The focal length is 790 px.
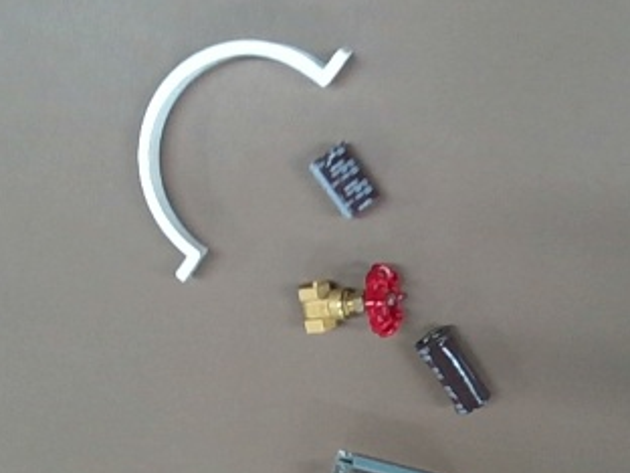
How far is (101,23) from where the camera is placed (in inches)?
22.88

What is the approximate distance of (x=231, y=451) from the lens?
2.031 feet

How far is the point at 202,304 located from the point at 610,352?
0.309 metres

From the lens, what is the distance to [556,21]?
21.17 inches

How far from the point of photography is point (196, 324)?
607 millimetres

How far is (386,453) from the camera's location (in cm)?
60.2

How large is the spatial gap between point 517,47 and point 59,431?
1.513ft

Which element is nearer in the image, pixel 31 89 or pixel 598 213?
pixel 598 213

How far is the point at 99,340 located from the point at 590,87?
41.1cm

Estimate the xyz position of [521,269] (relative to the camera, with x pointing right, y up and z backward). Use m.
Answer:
(0.151, -0.025, -0.566)

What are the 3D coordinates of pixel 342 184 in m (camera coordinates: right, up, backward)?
(0.019, 0.035, -0.547)

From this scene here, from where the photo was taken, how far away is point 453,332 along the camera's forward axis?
579 mm

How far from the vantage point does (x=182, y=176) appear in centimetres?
59.0

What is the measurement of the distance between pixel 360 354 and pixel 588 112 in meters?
0.240

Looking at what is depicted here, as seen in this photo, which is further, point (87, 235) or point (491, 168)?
point (87, 235)

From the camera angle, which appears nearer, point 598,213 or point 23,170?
point 598,213

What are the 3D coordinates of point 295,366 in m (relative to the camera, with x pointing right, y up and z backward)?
(-0.014, -0.101, -0.601)

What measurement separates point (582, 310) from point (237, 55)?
307mm

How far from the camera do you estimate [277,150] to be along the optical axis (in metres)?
0.578

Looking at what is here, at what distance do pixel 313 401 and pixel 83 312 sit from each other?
0.193 meters

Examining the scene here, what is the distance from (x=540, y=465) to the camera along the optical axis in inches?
23.06
